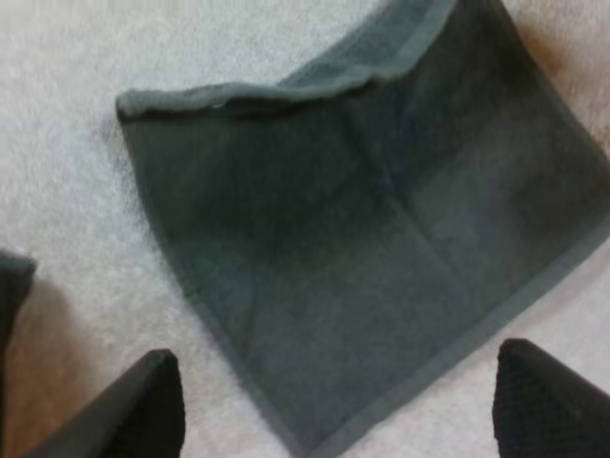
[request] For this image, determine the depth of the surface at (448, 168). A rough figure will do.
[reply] 396 mm.
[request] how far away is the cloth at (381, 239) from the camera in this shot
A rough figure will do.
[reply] 377 mm.
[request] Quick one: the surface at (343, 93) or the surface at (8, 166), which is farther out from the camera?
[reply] The surface at (343, 93).
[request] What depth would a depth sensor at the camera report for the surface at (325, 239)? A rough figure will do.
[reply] 370 mm.
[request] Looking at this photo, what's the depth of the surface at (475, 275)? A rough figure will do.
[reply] 386 mm.
